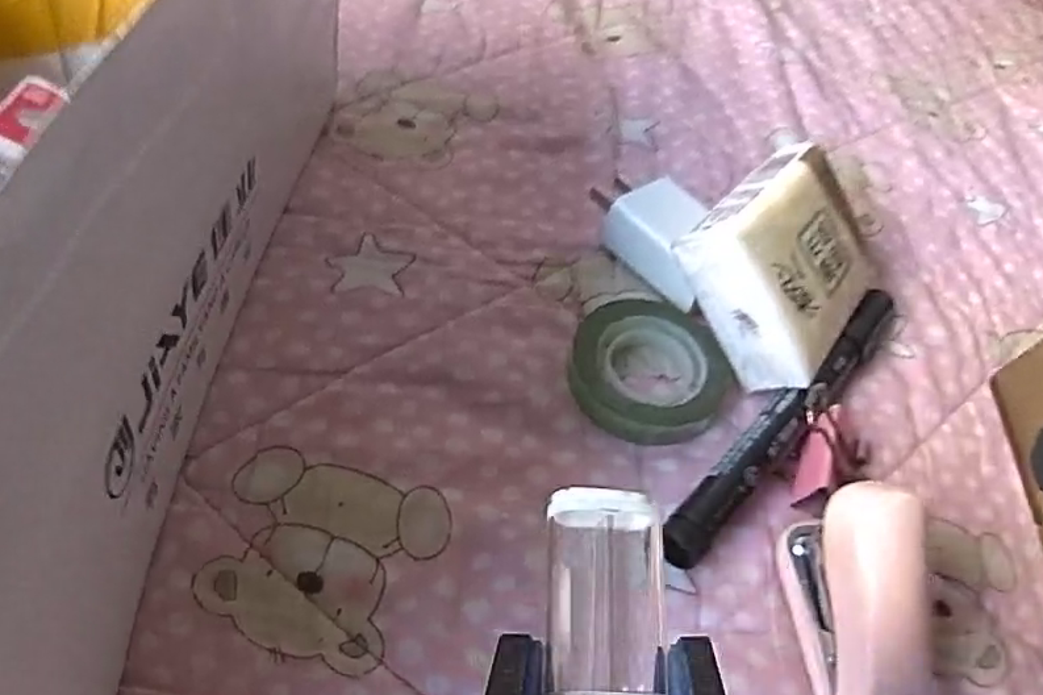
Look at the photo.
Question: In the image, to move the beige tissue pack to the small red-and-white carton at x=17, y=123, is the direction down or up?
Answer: Up.

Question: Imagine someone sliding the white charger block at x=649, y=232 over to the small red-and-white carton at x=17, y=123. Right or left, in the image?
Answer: Left.

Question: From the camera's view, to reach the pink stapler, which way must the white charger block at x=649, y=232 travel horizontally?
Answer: Right.

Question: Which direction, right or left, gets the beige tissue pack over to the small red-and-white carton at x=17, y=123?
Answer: Left.

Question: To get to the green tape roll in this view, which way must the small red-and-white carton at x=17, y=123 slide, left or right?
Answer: Right.

